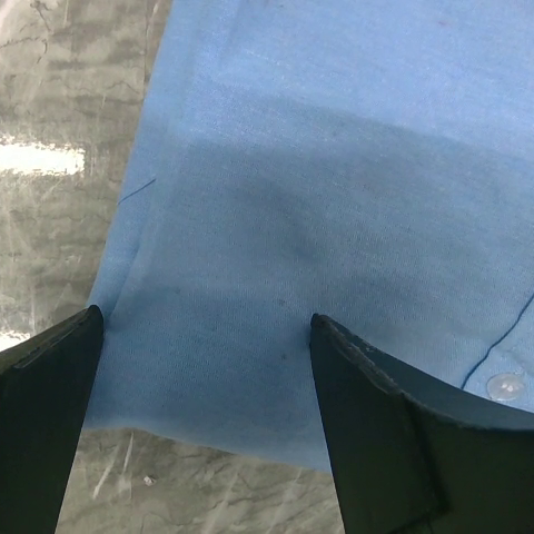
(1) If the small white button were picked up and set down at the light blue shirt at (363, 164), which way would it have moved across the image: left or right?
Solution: left
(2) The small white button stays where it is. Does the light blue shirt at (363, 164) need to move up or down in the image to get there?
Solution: down
